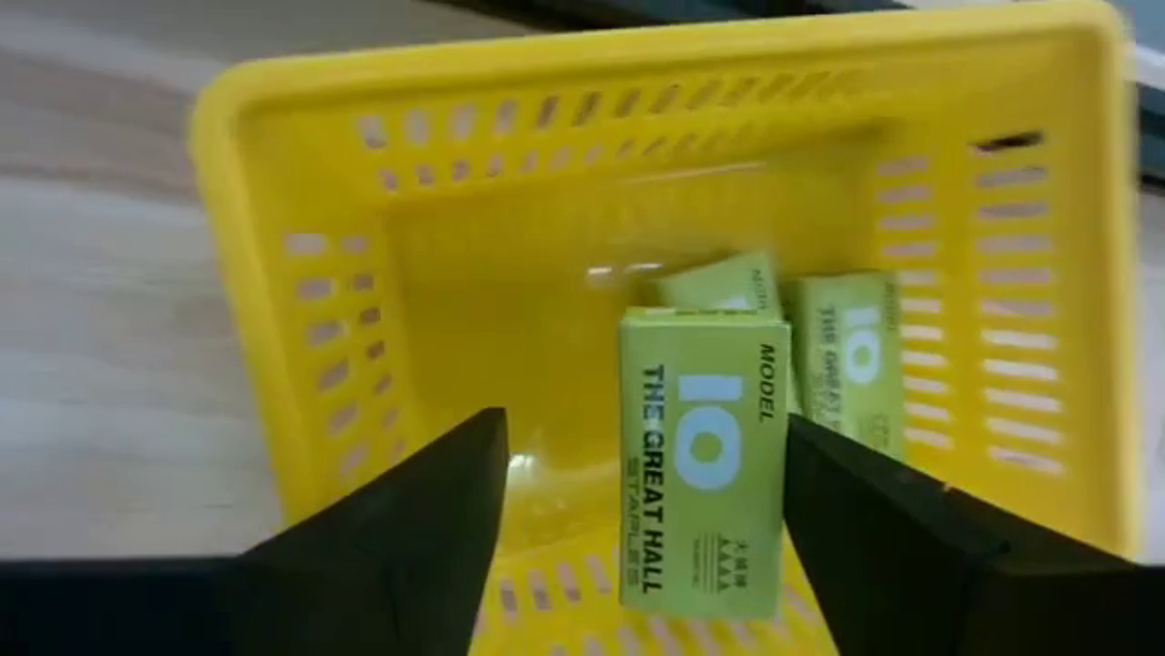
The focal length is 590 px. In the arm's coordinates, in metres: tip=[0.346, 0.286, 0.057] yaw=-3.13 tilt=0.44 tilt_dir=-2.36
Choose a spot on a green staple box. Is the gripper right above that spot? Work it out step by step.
Green staple box: pixel (701, 454)
Going straight down, the gripper lands at: (642, 436)
Offset right in the image ≈ 0.003 m
Offset up in the image ≈ 0.000 m
Image right, in the arm's axes = (cos(yaw), sin(yaw)) = (cos(-3.13), sin(-3.13)) = (-1.000, -0.012)
Image up, in the arm's axes = (-sin(yaw), cos(yaw)) = (0.012, -1.000)
Move = offset right * image right + offset up * image up = 0.003 * (-1.000, -0.012) + 0.000 * (0.012, -1.000) = (-0.003, 0.000) m
Target = tip + move = (0.346, 0.286) + (-0.003, 0.000) = (0.343, 0.286) m
Distance to move = sqrt((-0.003)^2 + 0.000^2) = 0.003 m
Lined up (within 0.02 m)? 0.003 < 0.02, so yes
